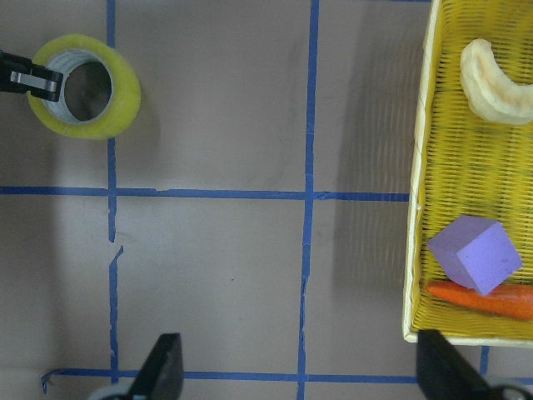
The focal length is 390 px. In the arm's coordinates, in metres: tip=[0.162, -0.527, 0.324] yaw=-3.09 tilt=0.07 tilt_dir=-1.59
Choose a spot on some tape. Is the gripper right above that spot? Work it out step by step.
Tape: pixel (67, 52)
Spot straight below the gripper: (279, 238)
Offset right in the picture ≈ -0.226 m
Offset up in the picture ≈ 0.218 m
Picture right, in the arm's axes = (cos(yaw), sin(yaw)) = (cos(-3.09), sin(-3.09)) = (-0.999, -0.052)
Picture up, in the arm's axes = (-sin(yaw), cos(yaw)) = (0.052, -0.999)
Move = offset right × picture right + offset up × picture up = -0.226 × (-0.999, -0.052) + 0.218 × (0.052, -0.999) = (0.237, -0.206) m
Goal = tip + move = (0.162, -0.527) + (0.237, -0.206) = (0.399, -0.733) m
Distance to move = √(0.237² + (-0.206)²) = 0.314 m
Lined up (within 0.02 m)? 0.314 ≥ 0.02, so no
